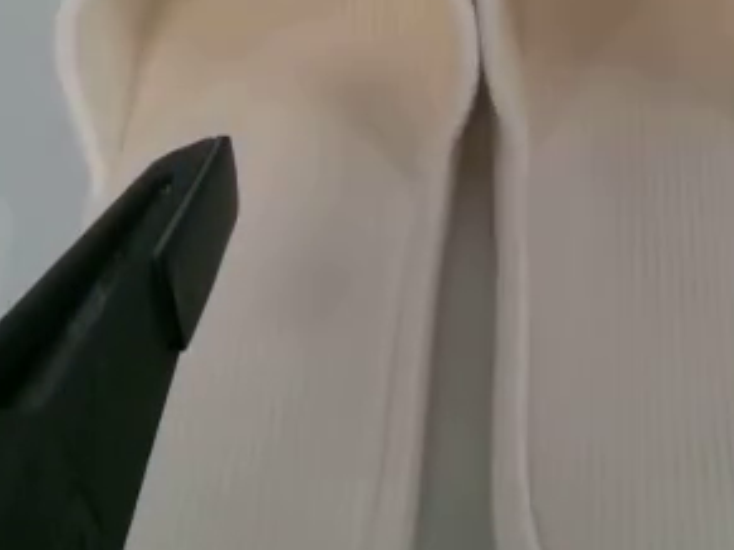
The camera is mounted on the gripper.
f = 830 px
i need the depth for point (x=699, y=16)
17.7 cm
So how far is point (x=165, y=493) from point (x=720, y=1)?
15.8 cm
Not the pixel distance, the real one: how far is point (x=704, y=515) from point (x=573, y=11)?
11.2 cm
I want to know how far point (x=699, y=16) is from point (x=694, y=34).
0.5 cm
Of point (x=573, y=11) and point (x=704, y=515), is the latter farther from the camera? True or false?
false
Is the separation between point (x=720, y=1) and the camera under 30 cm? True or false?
true
